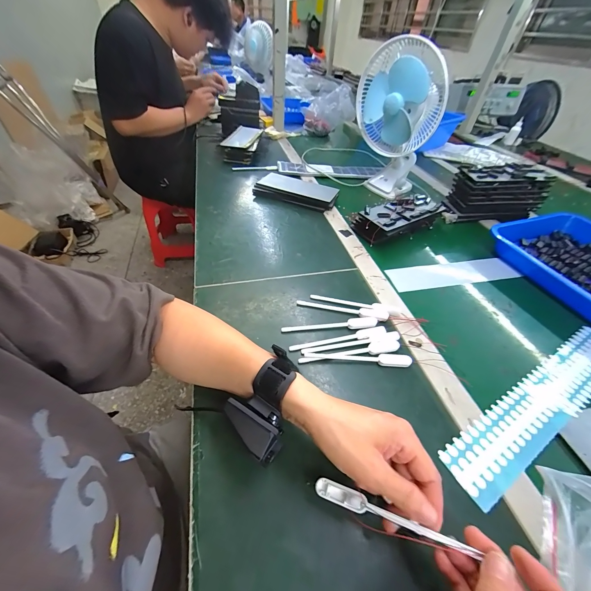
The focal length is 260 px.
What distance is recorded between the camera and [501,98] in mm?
1211

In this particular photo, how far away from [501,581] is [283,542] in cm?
16.2

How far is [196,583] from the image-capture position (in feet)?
0.701

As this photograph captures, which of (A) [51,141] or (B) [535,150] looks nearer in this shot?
(B) [535,150]

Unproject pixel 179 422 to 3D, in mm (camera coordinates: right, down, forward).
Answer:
(-206, 225, 468)

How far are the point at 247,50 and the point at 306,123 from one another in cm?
90.9

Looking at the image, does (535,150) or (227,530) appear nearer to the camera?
(227,530)

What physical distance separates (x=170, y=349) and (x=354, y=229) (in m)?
0.458

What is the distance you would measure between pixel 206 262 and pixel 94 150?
219.5 cm

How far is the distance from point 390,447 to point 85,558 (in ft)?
0.782

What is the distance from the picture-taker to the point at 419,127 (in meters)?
0.604

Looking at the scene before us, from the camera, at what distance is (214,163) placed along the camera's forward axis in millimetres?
795

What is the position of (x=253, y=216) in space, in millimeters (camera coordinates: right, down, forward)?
(-98, -184, 618)

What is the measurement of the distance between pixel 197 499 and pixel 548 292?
2.083ft

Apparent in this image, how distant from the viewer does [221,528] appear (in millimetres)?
239

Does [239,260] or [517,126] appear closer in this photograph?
[239,260]

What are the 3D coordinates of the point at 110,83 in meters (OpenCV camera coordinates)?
(-0.653, -0.747, 0.933)

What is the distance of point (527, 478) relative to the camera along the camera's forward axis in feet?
0.914

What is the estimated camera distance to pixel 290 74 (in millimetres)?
1887

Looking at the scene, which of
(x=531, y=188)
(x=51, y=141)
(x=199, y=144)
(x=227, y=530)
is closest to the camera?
(x=227, y=530)

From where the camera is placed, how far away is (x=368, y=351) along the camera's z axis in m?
0.370

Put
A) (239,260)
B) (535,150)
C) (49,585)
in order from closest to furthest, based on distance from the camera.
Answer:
1. (49,585)
2. (239,260)
3. (535,150)

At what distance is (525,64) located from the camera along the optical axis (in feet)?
5.609
